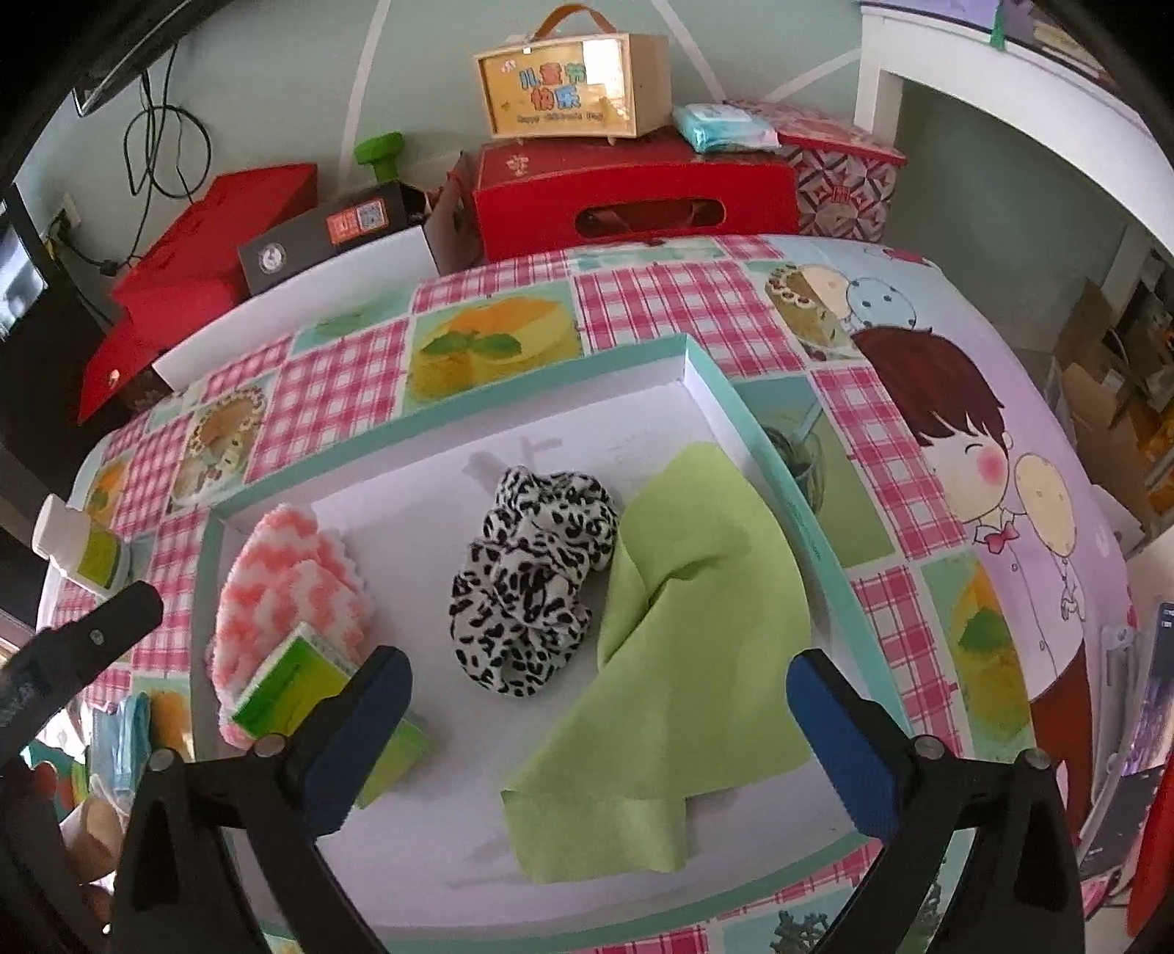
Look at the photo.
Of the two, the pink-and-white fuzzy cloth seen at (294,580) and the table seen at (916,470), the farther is the table.
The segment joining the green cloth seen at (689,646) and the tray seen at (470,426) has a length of 14.8 centimetres.
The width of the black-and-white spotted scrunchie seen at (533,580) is 4.2 centimetres.
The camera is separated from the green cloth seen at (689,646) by 15.3 centimetres.
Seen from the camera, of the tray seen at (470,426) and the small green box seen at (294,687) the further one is the tray.
